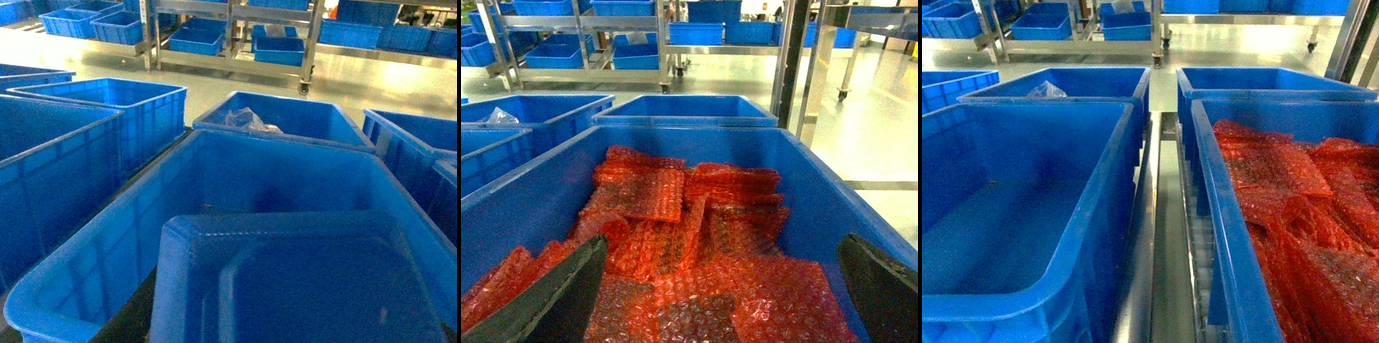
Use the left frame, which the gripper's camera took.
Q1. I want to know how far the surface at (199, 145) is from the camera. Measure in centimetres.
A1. 51.2 centimetres

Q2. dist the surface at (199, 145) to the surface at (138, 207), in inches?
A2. 9.2 inches

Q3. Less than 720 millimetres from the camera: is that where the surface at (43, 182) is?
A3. Yes

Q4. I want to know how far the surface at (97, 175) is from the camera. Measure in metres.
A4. 0.533 metres

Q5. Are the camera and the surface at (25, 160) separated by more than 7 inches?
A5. Yes

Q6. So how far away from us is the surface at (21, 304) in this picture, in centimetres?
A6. 16.5 centimetres

